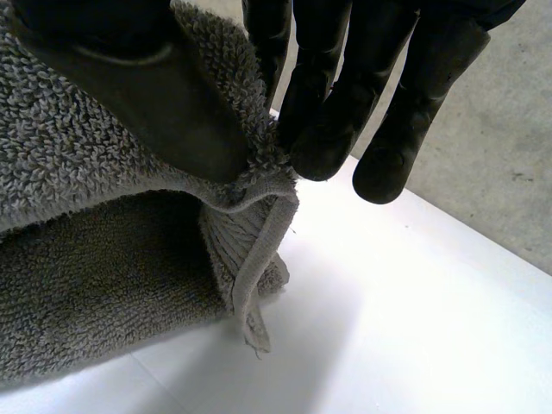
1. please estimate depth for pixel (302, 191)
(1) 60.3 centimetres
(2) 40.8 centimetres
2
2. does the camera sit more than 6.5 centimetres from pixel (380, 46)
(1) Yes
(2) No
1
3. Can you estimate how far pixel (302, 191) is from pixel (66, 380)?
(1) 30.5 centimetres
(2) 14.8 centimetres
1
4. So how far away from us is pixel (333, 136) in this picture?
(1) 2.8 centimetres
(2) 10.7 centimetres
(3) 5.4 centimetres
2
